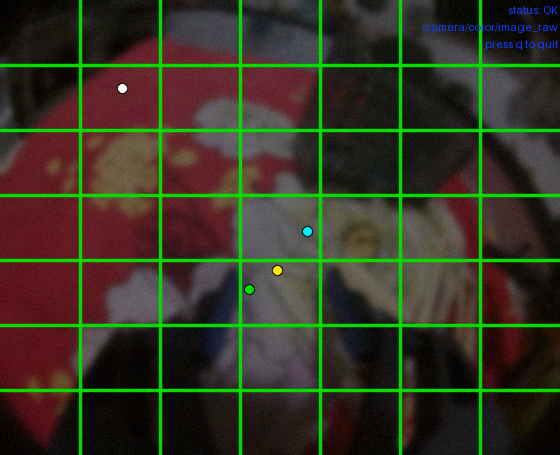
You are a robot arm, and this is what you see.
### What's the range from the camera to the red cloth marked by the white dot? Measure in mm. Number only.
185

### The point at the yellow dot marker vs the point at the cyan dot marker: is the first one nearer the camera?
yes

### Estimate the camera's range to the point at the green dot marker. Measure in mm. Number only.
112

